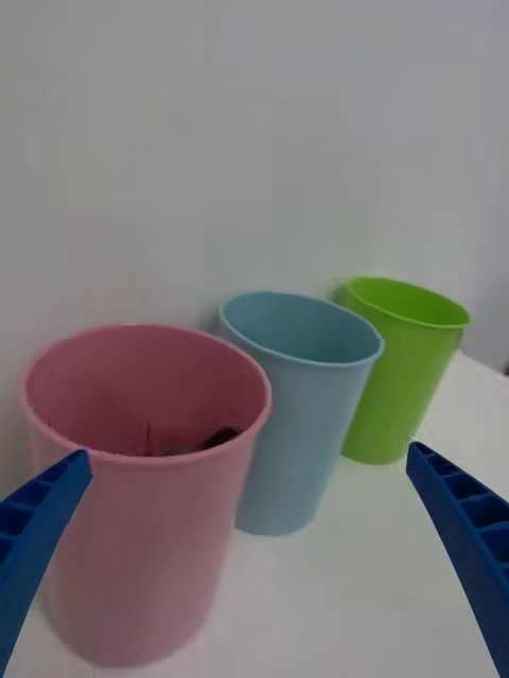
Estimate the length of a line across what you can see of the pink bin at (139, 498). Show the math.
True size ≈ 26.4 cm
Edge pixels: (137, 325), (176, 649)
Size in pixels = √((176 − 137)² + (649 − 325)²) = 326 px
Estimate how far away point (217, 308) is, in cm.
45.3
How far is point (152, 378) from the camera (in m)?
0.37
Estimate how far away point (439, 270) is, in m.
0.77
